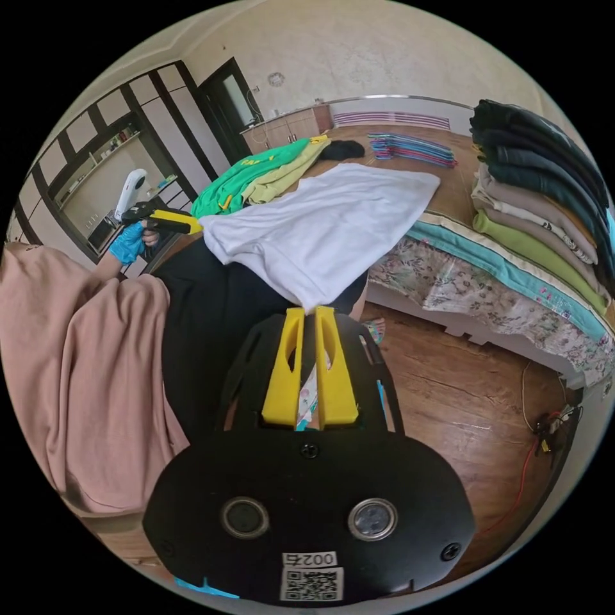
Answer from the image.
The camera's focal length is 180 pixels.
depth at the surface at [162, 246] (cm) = 251
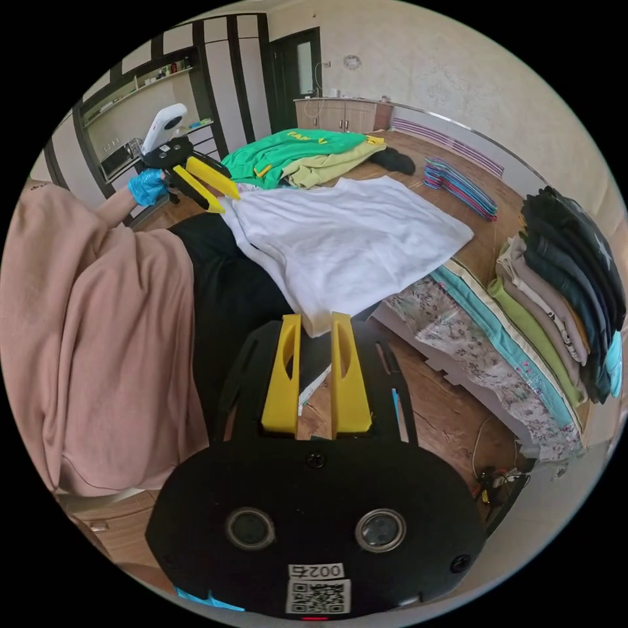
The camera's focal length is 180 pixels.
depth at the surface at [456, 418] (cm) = 74
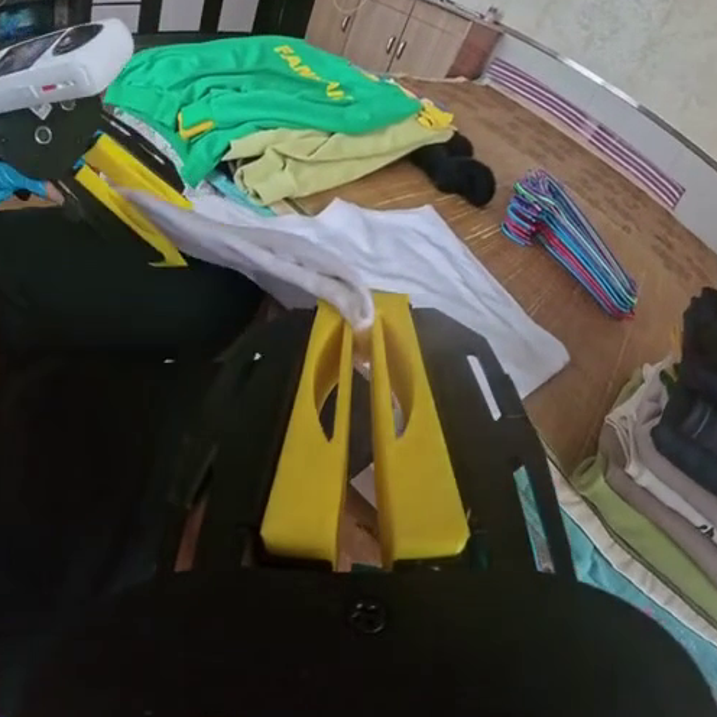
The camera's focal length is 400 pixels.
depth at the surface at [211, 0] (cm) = 241
